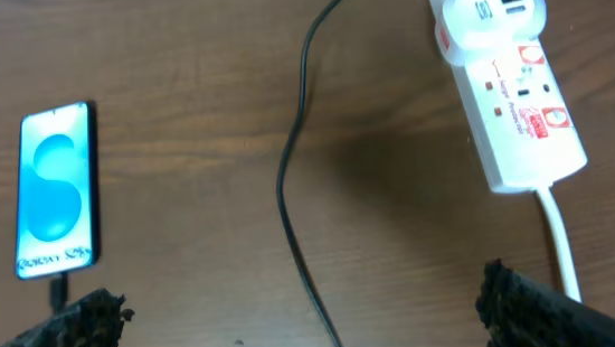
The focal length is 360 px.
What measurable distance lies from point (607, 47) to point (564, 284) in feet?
0.661

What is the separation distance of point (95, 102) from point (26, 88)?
0.277 feet

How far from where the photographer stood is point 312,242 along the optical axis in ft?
0.948

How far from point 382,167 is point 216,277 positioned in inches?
6.36

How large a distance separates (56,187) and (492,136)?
1.195 ft

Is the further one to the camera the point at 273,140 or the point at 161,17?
the point at 161,17

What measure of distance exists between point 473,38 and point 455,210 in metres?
0.127

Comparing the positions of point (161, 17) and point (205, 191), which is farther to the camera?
point (161, 17)

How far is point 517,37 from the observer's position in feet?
0.881

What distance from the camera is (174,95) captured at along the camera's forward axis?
1.102ft

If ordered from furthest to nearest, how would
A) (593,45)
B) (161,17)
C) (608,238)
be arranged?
(161,17), (593,45), (608,238)

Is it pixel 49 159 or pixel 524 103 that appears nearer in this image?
pixel 524 103

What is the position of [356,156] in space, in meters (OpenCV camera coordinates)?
(0.040, -0.014, 0.306)

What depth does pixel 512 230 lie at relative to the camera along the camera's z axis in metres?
0.280

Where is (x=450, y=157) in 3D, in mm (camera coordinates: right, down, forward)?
(114, -13, 299)

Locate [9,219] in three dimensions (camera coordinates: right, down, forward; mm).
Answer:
(-275, 43, 315)

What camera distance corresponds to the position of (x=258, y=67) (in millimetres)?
337

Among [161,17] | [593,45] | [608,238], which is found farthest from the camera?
[161,17]

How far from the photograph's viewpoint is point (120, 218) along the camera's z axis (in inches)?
12.08

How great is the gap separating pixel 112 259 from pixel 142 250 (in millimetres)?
28

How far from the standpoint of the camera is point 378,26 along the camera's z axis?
33.8 centimetres

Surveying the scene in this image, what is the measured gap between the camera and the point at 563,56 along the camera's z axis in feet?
1.034

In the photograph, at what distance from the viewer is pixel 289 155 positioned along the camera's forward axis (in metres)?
0.311
